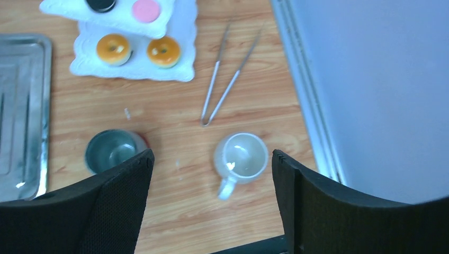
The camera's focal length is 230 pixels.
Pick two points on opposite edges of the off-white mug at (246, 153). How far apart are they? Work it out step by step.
Actual size ≈ 9.6 cm
Opposite edges: (218, 173), (263, 142)
Apparent size = √((263 - 218)² + (173 - 142)²) = 55 px
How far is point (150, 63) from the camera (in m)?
0.49
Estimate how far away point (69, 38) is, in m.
0.49
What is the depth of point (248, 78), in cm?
52.2
